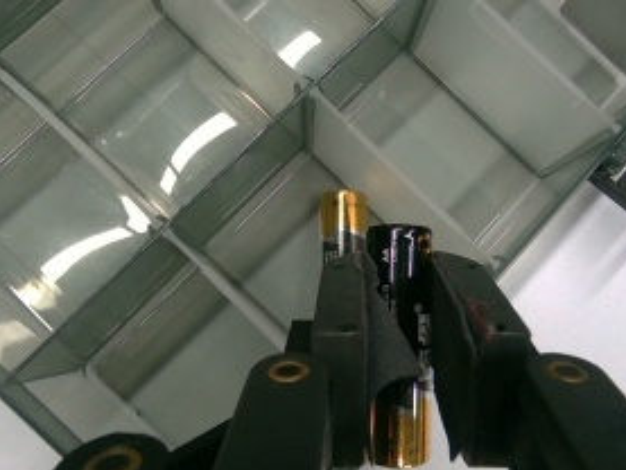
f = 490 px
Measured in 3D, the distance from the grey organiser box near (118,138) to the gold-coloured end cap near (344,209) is 7.4 centimeters.
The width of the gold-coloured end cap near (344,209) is 1.3 centimeters.
